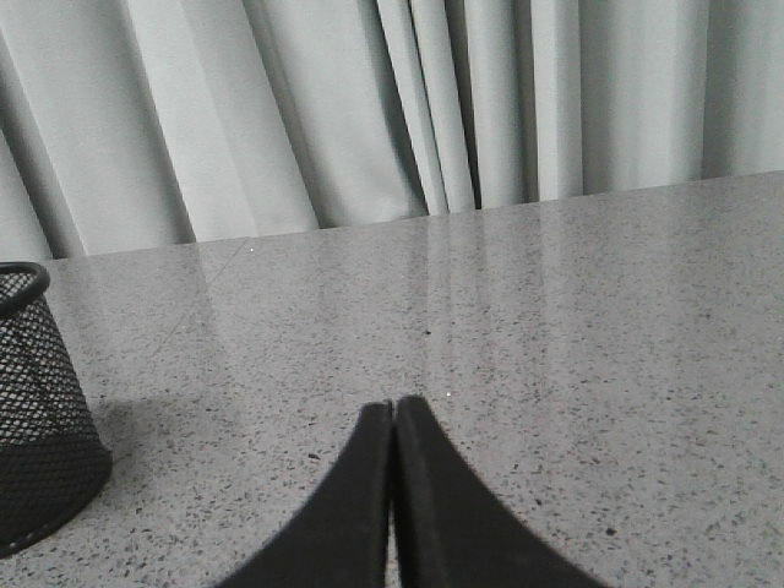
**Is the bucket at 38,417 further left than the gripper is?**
Yes.

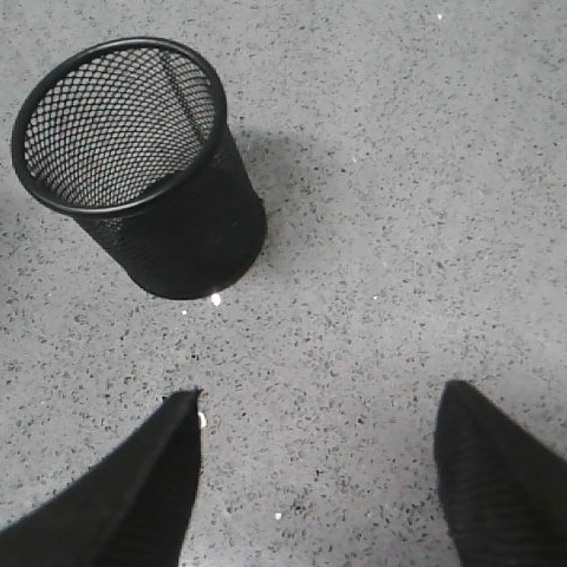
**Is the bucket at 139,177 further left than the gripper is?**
Yes.

